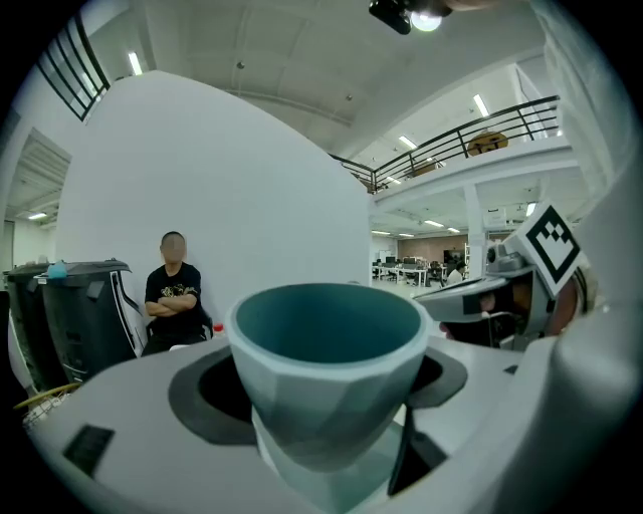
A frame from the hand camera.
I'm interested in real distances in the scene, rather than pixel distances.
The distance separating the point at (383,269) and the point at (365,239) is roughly 5.53 metres.
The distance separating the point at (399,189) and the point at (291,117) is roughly 4.65 metres.
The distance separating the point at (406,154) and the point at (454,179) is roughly 1.70 metres.
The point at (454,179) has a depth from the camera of 2.11 metres.
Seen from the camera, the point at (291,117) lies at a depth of 4.27 metres.
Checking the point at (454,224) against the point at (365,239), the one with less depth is the point at (365,239).
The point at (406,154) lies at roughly 3.22 metres from the camera.
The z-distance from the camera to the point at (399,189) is 3.19 metres.
